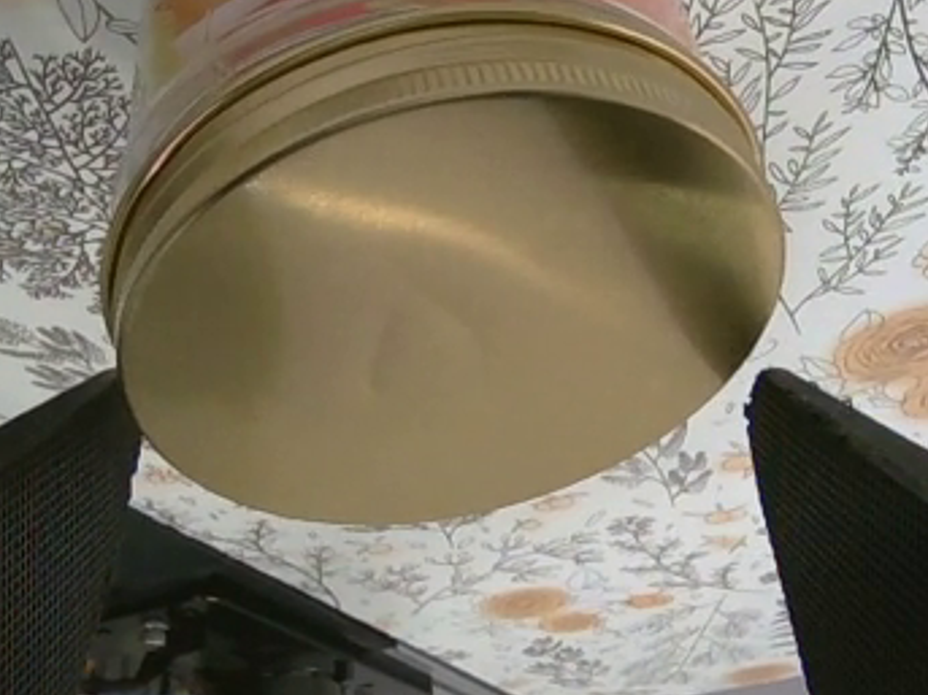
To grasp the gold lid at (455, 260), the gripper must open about 7 centimeters.
